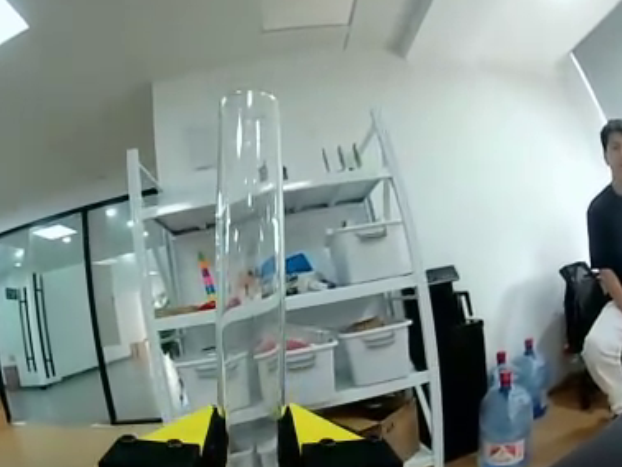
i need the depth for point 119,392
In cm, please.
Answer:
281.4 centimeters.
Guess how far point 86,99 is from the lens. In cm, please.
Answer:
204.8 centimeters.
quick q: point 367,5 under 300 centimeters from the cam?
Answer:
Yes.
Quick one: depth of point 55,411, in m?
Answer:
2.733 meters.
